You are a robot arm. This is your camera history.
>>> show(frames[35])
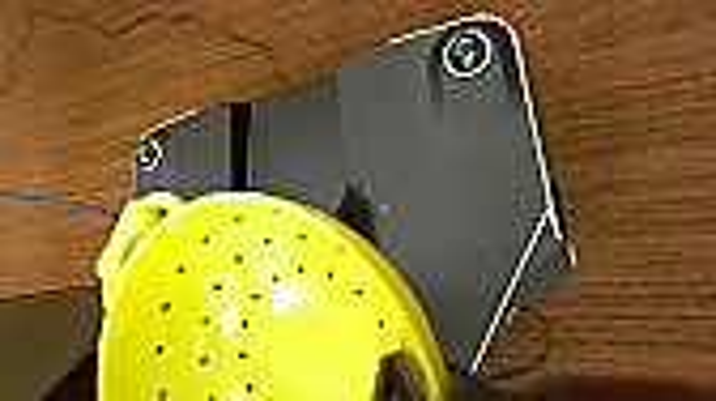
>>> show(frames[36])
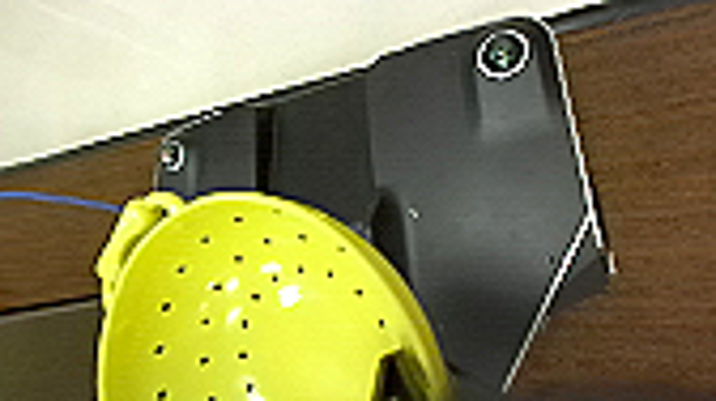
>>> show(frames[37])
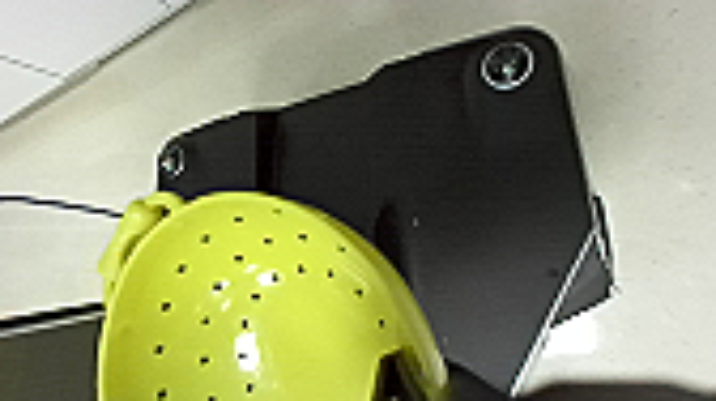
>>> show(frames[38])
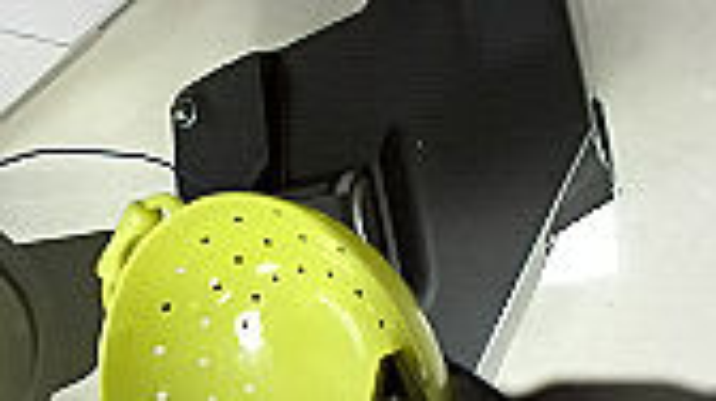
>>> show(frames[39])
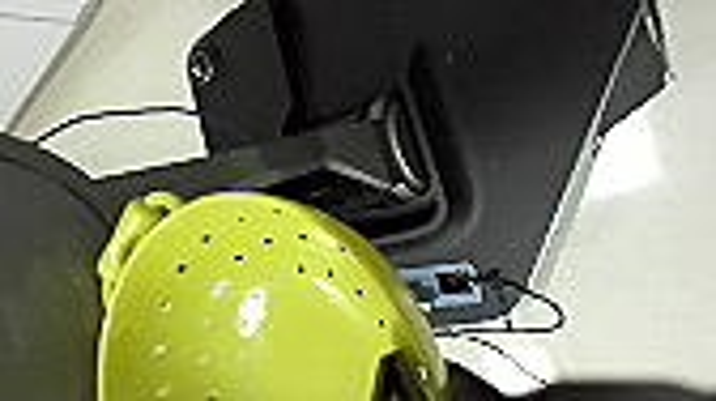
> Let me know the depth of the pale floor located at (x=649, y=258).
About 65 centimeters
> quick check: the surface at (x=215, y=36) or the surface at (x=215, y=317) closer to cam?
The surface at (x=215, y=317)
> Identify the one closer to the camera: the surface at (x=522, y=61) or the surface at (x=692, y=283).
The surface at (x=522, y=61)
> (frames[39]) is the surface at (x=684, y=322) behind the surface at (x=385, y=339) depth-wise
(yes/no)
Yes
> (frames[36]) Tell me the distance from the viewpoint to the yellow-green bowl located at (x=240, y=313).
About 17 centimeters
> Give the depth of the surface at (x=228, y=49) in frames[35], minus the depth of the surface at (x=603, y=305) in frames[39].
17 centimeters
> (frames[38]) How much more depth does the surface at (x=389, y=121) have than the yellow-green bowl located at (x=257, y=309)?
About 32 centimeters
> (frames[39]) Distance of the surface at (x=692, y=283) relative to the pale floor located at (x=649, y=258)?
About 7 centimeters
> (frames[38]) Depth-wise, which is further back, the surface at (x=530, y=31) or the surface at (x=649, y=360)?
The surface at (x=649, y=360)
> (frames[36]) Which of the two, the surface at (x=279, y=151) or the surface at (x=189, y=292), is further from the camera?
The surface at (x=279, y=151)
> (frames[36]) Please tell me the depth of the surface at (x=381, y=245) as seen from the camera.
About 46 centimeters
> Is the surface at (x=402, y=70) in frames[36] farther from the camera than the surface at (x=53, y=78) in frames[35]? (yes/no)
No
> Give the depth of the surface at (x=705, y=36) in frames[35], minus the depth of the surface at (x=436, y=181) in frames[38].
7 centimeters
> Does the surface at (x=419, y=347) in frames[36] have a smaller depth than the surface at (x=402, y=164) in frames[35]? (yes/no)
Yes
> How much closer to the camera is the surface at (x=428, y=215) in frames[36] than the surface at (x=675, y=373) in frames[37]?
13 centimeters
